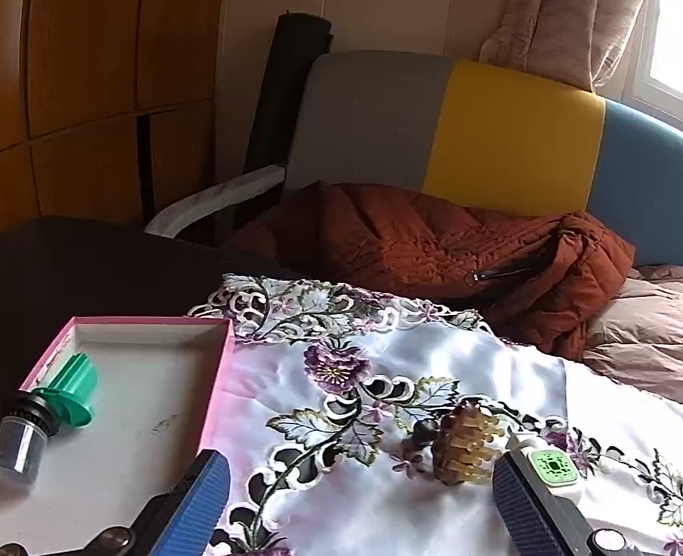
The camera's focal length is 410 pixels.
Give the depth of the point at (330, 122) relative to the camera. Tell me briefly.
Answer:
Depth: 100.6 centimeters.
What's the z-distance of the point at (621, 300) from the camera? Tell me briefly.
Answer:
I'd say 61.2 centimeters.
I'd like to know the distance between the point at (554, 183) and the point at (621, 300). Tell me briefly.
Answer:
31.9 centimeters or so.
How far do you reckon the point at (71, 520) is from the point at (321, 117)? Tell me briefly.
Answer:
Looks like 100.7 centimeters.
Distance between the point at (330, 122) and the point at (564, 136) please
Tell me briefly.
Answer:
Just about 57.0 centimeters.
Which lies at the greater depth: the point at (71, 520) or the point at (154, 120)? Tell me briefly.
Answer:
The point at (154, 120) is further.
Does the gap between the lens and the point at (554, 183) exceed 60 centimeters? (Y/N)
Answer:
Y
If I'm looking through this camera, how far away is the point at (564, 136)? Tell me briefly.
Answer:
Maybe 78.5 centimeters.
